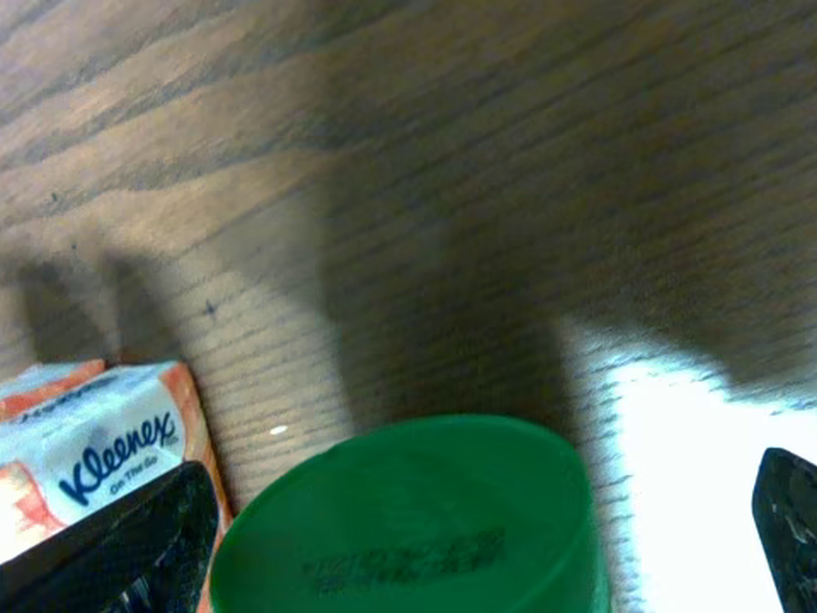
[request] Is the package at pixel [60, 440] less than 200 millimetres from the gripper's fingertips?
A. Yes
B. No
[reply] A
